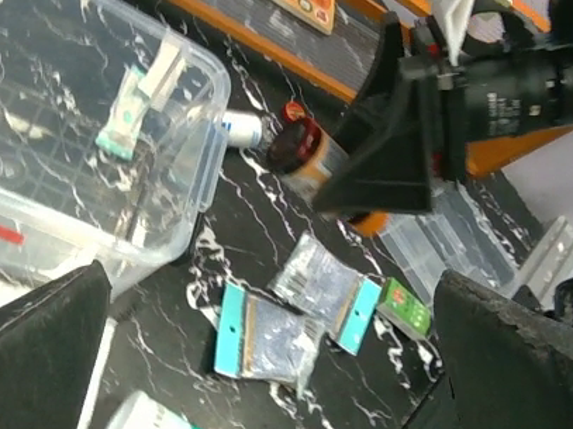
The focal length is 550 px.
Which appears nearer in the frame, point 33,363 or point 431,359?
point 33,363

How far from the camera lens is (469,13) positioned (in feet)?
0.974

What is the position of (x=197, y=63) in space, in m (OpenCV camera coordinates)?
(-0.061, -0.103, 0.375)

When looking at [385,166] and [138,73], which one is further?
[138,73]

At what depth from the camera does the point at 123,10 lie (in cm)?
35.3

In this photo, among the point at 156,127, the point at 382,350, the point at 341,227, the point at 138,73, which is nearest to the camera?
the point at 138,73

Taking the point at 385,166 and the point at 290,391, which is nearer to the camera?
the point at 385,166

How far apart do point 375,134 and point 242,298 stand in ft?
0.648

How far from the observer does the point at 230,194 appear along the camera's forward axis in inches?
19.80

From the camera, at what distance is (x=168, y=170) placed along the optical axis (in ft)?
1.324

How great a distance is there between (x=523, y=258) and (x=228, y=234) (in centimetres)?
44.6

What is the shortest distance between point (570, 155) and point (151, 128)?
61.7 centimetres

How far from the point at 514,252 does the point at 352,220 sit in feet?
1.371

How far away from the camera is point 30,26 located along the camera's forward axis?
36.6 centimetres

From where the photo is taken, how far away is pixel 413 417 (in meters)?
0.525

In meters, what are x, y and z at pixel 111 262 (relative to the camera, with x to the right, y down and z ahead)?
(-0.099, 0.027, 0.311)

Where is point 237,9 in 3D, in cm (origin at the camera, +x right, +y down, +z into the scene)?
(-5.5, -22.8, 61.0)

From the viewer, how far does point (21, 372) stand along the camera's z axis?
3.97 inches

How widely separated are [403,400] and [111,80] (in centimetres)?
38.1

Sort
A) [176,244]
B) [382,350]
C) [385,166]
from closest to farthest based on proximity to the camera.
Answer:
[176,244] < [385,166] < [382,350]

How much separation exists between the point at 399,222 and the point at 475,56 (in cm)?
27.9

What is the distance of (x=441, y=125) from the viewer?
31.7cm

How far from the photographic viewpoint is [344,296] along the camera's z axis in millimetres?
517
